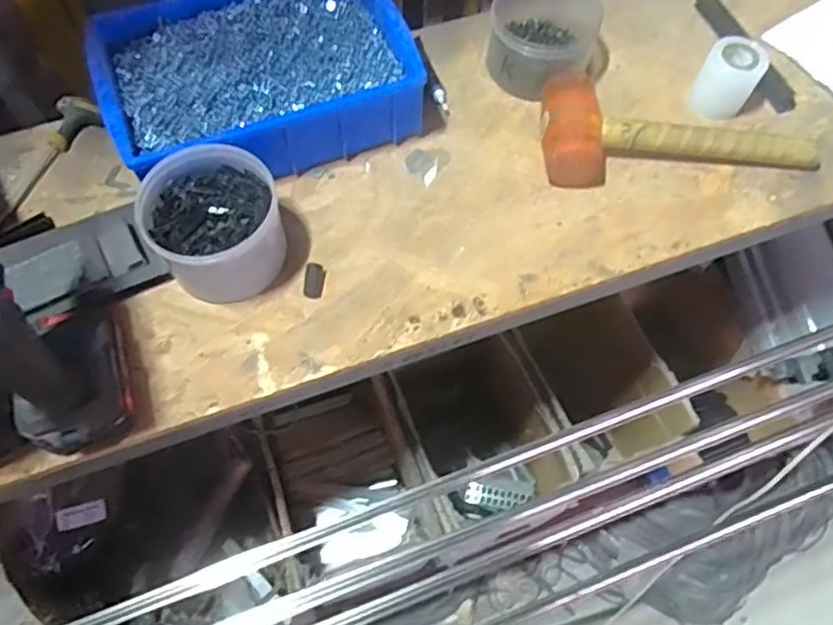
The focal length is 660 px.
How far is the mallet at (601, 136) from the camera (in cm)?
67.1
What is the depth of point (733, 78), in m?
0.670
